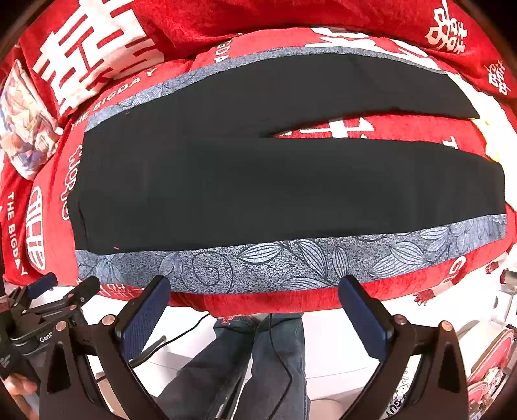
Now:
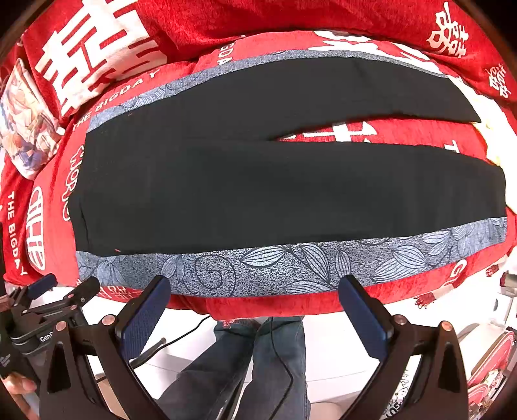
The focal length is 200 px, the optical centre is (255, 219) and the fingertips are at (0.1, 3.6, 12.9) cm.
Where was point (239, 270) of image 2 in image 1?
[236, 267]
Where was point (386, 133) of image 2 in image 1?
[383, 129]
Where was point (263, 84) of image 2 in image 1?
[259, 80]
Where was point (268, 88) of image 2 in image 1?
[264, 85]
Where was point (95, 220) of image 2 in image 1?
[93, 218]
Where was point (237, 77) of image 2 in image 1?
[234, 74]
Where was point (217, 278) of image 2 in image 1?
[214, 275]
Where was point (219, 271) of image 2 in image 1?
[217, 268]
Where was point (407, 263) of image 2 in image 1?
[405, 259]
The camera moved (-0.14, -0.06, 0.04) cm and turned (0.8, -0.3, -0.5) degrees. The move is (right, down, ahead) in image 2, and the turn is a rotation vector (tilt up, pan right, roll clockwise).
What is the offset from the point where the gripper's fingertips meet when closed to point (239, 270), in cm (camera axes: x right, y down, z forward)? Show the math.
Same point in image 1: (236, 267)
Lens distortion: small
With the camera's turn undone = (236, 267) rotated by (-0.8, 0.3, 0.5) degrees = (237, 270)
Disparity in x = 237 - 239 = -2 px, too small to triangulate
Depth ~ 19.2 cm
Right of the camera ~ -1.5 cm
Down from the camera ~ 5.1 cm
Offset = (right, down, depth) - fingertips = (-1.5, 5.1, 19.2) - (0.1, 3.6, 12.9) = (-1.6, 1.5, 6.3) cm
Between the fingers? no
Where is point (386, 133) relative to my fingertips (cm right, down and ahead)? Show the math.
Same point in image 1: (383, 129)
Lens distortion: too large to triangulate
Depth ~ 18.2 cm
Right of the camera ~ 15.5 cm
Down from the camera ~ -10.1 cm
Offset = (right, down, depth) - fingertips = (15.5, -10.1, 18.2) - (0.1, 3.6, 12.9) = (15.4, -13.7, 5.3) cm
Between the fingers? no
